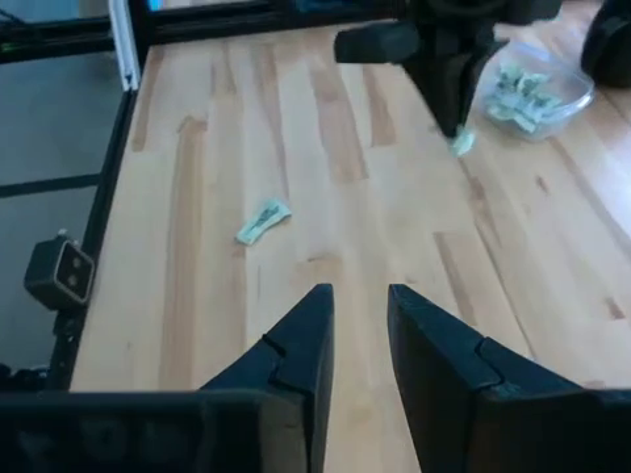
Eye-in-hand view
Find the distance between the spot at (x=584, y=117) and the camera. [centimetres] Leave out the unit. 48.7
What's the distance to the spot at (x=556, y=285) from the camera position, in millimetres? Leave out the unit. 362
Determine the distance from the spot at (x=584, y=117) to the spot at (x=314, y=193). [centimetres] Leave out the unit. 33.3
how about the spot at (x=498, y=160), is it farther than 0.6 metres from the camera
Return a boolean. false
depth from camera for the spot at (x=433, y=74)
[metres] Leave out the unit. 0.310
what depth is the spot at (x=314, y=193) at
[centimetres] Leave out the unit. 44.6
